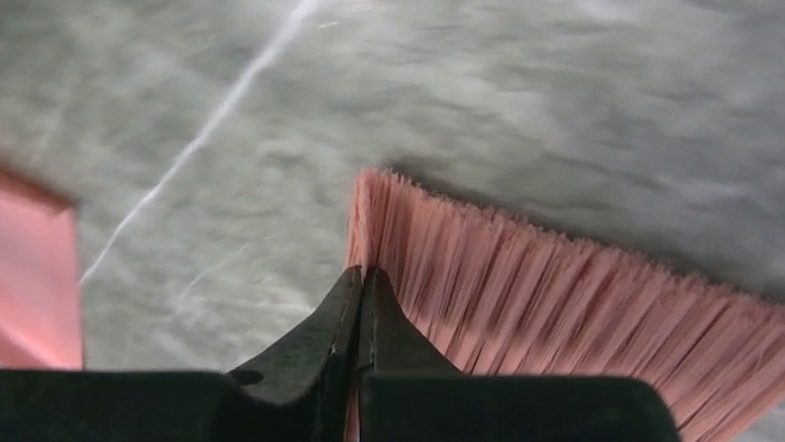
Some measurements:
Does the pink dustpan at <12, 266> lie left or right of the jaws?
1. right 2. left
2. left
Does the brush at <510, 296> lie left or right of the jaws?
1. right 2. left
1. right
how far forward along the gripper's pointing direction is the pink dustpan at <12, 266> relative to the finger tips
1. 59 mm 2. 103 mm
1. 59 mm
